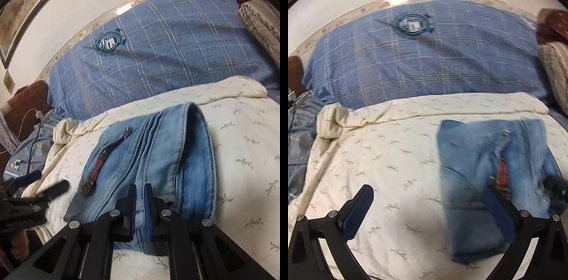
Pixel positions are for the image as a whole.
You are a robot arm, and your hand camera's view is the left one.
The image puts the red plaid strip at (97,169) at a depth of 17.7 centimetres.
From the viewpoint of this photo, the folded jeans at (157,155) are 15.6 centimetres away.
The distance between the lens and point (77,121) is 60.0 centimetres.
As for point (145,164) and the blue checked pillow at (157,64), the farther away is the blue checked pillow at (157,64).
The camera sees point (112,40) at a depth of 43.1 centimetres.
